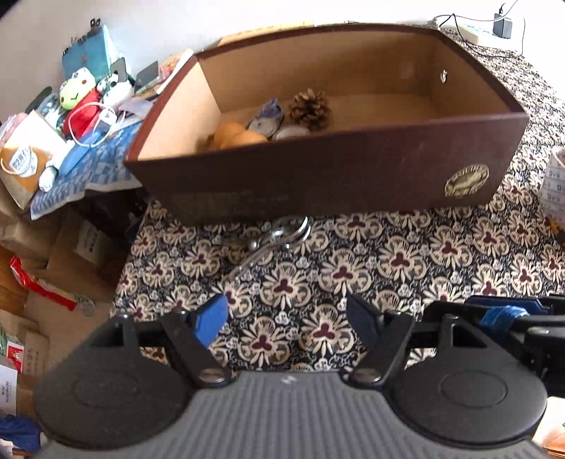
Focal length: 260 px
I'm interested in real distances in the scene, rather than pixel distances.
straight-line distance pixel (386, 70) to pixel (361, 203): 21.0 centimeters
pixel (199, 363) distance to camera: 6.5 centimeters
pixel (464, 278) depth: 18.1 centimeters
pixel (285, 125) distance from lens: 27.6 centimeters
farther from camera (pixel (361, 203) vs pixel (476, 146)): pixel (361, 203)
